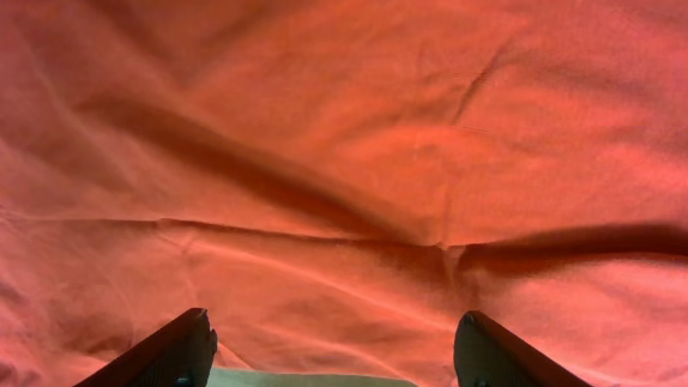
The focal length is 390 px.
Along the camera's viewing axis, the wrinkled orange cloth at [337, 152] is 8 inches out.
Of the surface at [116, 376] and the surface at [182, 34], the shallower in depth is the surface at [116, 376].
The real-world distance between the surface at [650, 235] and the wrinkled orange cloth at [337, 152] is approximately 6 inches.
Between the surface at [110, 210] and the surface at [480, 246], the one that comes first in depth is the surface at [480, 246].
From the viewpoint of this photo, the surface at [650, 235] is 7 inches away.
